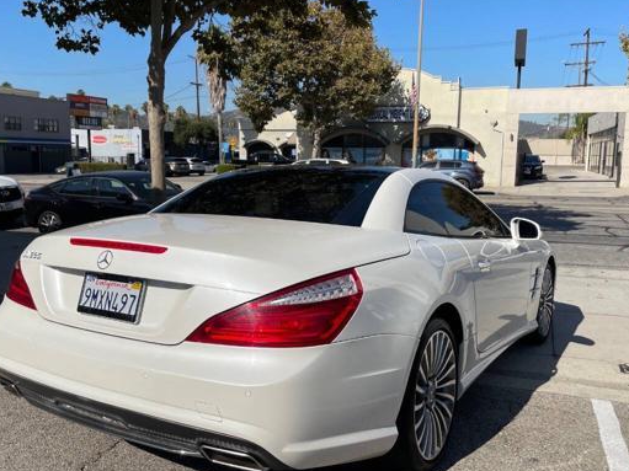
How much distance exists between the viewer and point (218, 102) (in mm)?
48962

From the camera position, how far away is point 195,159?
169ft

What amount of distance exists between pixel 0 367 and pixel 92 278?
74 centimetres

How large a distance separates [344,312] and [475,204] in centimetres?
241

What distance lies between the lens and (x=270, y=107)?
35149 millimetres

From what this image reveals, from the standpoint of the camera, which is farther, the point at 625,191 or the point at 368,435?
the point at 625,191

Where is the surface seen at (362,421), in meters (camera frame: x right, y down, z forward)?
(0.20, 0.79, 2.66)

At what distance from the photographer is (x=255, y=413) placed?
242cm

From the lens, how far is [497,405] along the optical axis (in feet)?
14.0

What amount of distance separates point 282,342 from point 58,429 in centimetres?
193

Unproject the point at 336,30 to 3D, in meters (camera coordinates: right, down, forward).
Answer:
(1.20, -11.21, 34.50)

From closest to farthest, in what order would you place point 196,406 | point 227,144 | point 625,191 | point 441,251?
point 196,406, point 441,251, point 625,191, point 227,144

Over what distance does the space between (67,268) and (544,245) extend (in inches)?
160

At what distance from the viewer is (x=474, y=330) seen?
3724 millimetres

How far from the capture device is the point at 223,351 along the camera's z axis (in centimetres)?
249

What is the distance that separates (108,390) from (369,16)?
9442mm

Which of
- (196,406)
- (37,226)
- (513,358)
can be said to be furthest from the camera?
(37,226)

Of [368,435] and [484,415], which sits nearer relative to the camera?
[368,435]

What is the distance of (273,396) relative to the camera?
241cm

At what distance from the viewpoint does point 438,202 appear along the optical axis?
13.3 ft

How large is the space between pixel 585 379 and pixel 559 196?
25.4 meters

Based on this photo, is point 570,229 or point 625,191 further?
point 625,191

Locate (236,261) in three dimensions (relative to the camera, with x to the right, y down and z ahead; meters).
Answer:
(-0.32, 0.11, 2.60)
